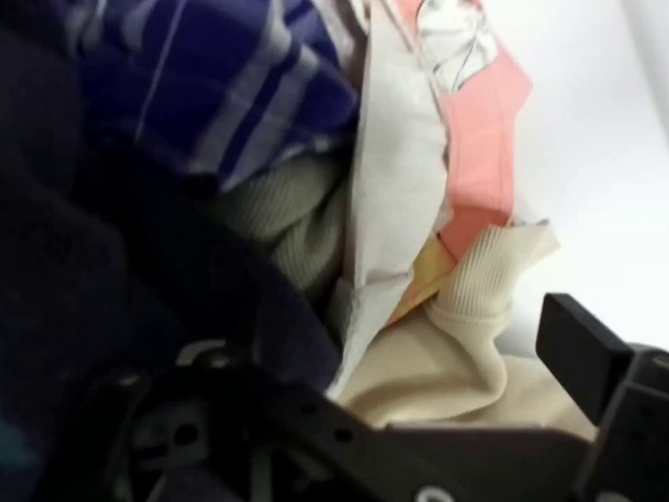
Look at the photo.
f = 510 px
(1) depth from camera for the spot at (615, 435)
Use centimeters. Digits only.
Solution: 8.8
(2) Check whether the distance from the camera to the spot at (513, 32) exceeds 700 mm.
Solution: No
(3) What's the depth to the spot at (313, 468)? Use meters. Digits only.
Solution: 0.080
